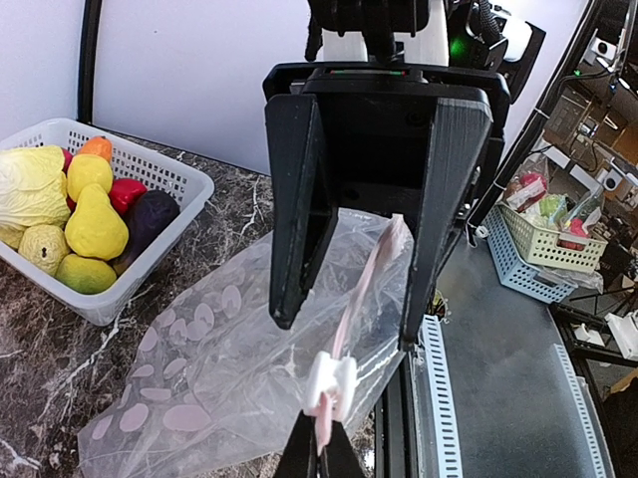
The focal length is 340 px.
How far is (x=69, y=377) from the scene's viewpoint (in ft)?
0.928

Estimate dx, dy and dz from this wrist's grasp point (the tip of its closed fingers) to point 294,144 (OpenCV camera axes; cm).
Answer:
(-0.8, -8.6, 2.0)

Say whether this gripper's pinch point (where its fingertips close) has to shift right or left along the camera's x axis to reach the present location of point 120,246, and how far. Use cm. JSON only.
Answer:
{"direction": "left", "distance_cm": 21.5}

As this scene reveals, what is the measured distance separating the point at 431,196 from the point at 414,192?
5.2 centimetres

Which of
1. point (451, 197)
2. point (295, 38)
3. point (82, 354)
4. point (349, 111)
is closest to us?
point (451, 197)

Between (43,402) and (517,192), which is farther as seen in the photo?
(517,192)

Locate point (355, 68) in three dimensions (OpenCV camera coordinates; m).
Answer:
(0.018, -0.070, 0.126)

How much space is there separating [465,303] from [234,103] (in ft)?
2.032

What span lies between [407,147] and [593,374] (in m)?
0.810

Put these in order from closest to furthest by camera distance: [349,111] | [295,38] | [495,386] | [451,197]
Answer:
[451,197] < [349,111] < [495,386] < [295,38]

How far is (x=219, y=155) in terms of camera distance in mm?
758

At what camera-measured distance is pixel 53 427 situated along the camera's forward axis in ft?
0.778

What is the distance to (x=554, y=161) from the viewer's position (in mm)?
635

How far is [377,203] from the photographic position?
0.525 feet

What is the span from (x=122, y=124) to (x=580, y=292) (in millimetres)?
1204

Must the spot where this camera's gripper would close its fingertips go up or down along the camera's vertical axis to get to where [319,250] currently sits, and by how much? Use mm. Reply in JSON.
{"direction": "up", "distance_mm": 50}

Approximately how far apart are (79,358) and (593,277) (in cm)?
94.1

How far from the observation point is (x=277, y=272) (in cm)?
10.5

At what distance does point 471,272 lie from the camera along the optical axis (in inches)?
26.79

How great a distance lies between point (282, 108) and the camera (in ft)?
0.384

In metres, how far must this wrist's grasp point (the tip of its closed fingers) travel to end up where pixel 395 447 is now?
0.334

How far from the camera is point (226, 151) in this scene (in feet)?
2.470

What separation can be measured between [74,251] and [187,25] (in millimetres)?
514

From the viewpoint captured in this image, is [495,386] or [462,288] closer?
[495,386]

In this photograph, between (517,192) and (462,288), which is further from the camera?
(517,192)

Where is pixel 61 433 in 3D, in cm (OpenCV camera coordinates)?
(-24.7, 19.2, 23.7)

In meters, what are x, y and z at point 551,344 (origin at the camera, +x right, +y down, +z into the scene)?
(0.518, 0.223, 0.585)
